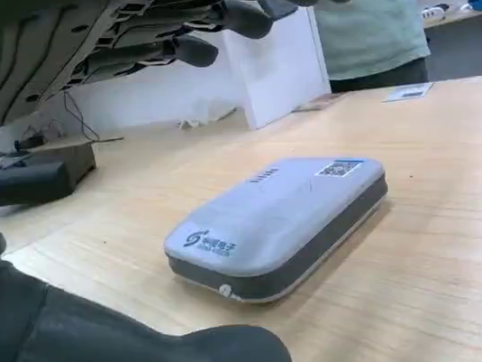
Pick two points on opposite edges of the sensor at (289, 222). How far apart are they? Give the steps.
True size ≈ 12.8 cm
Edge pixels: (190, 281), (383, 167)
Size in the image = √((383 - 190)² + (281 - 167)²) = 224 px
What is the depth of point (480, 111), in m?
0.376
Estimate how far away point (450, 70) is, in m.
2.789
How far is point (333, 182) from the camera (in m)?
0.221
